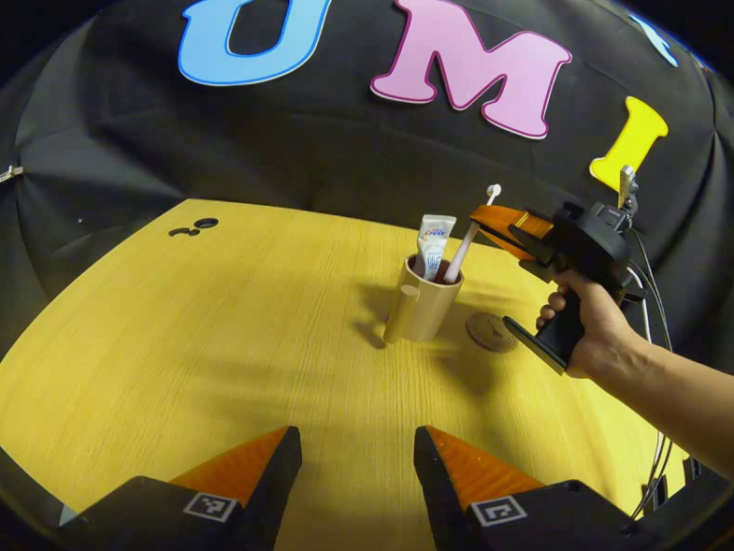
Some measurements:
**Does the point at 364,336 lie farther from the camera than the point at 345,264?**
no

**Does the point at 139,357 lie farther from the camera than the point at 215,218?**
no

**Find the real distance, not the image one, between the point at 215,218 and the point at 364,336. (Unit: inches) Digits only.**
18.1

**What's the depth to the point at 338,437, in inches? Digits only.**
10.0

